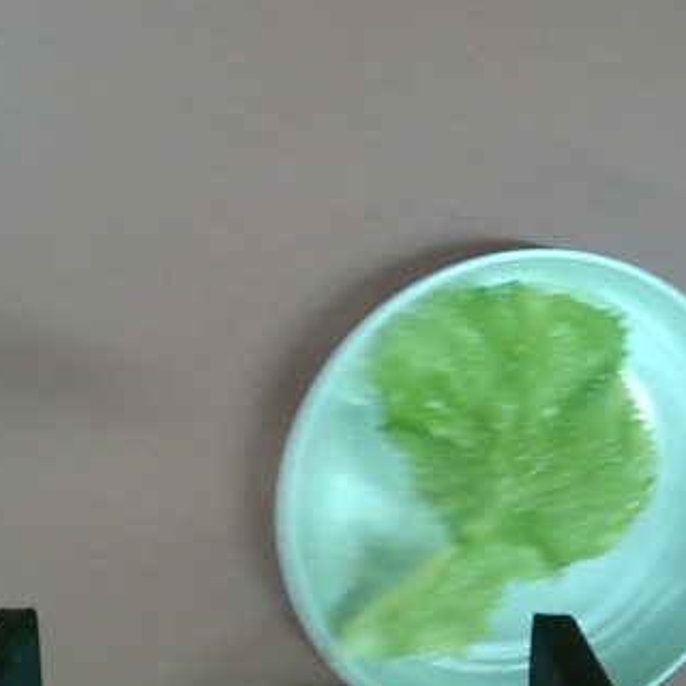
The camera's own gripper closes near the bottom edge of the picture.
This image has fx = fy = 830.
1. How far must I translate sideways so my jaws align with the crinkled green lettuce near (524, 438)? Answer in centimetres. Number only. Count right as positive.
+8.3
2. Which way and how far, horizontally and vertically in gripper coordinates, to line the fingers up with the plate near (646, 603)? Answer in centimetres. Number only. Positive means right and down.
(+14.1, +6.3)
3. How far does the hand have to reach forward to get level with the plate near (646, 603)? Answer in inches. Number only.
7.2
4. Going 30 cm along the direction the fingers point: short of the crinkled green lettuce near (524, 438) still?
no
